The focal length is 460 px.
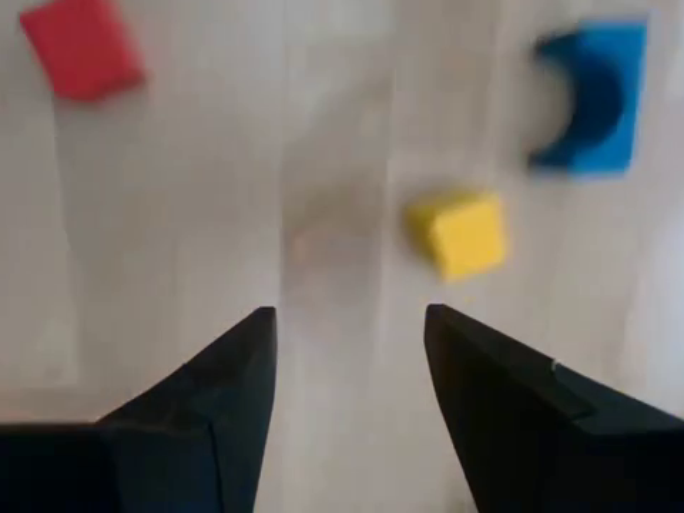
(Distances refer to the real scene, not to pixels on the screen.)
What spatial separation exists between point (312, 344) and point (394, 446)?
0.257 feet

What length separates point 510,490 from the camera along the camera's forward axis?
2.91 inches

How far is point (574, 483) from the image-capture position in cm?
5.9

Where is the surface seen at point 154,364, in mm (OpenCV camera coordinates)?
(-90, 51, 213)

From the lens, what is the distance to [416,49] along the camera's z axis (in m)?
0.21

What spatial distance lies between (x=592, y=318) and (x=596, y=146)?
0.10m

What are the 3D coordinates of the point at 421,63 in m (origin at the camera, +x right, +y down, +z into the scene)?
(0.035, -0.087, 0.210)

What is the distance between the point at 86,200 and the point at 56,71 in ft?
0.19

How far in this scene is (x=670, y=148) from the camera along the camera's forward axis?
0.25 metres

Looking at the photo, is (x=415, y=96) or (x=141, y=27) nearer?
(x=141, y=27)

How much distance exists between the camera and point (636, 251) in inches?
10.19

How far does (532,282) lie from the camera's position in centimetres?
24.9

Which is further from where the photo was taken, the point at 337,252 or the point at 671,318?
the point at 671,318

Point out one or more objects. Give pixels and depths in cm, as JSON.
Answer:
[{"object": "small yellow cube", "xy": [459, 234], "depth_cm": 20.0}, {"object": "blue arch", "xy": [592, 104], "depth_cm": 21.8}, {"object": "red cube", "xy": [81, 46], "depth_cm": 15.1}]

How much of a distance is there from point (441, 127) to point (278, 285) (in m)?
0.11

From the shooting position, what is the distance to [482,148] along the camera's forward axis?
0.23 meters

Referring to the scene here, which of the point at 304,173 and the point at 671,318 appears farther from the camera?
the point at 671,318

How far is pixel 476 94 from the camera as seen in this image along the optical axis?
219mm
